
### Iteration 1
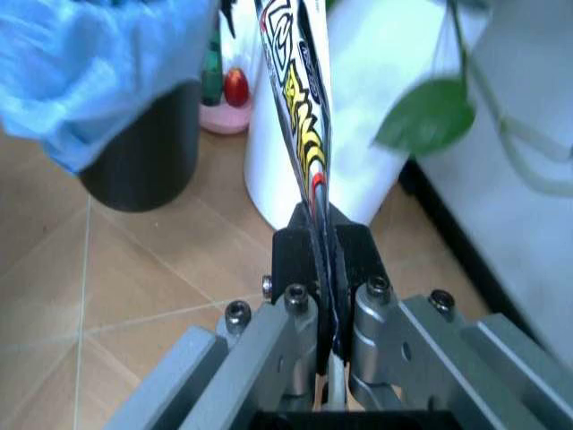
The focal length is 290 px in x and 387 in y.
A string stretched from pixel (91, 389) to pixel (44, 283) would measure 17 cm.
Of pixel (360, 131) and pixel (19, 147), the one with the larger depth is pixel (19, 147).
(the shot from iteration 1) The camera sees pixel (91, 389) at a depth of 41 cm.
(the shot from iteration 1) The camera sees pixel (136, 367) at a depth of 44 cm.

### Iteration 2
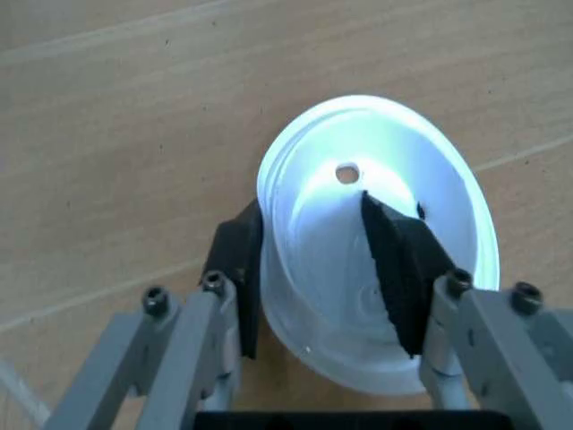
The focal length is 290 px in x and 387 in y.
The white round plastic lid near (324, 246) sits 15 cm from the camera.
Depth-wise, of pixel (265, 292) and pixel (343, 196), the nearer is pixel (265, 292).
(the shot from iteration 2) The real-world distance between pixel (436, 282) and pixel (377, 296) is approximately 5 cm.
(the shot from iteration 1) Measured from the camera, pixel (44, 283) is 47 cm away.

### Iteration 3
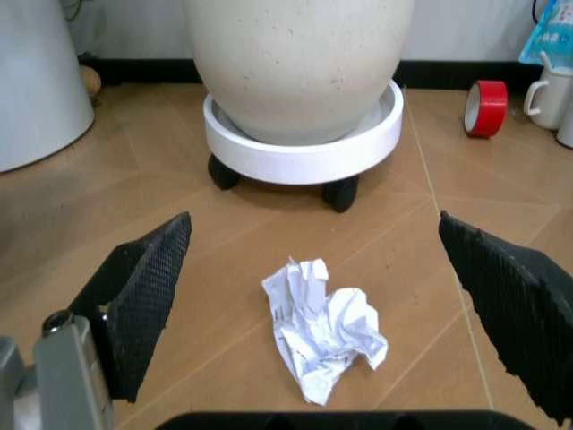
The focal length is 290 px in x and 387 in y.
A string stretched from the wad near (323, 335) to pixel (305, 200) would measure 24 cm.

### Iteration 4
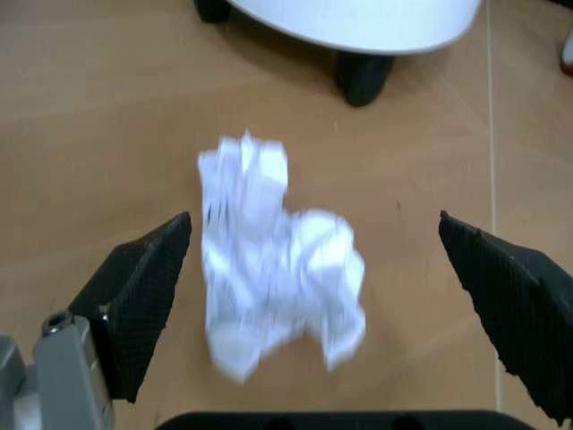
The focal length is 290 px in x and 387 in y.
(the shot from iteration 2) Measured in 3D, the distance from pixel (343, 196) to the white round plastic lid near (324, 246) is 2 cm.
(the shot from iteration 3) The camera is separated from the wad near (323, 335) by 33 cm.
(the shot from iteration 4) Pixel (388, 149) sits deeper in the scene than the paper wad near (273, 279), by 12 cm.
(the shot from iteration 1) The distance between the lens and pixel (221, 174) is 71 cm.
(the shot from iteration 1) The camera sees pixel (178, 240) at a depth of 58 cm.
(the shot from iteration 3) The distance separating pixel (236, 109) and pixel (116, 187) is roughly 32 cm.
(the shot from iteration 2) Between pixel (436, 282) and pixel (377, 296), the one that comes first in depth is pixel (436, 282).
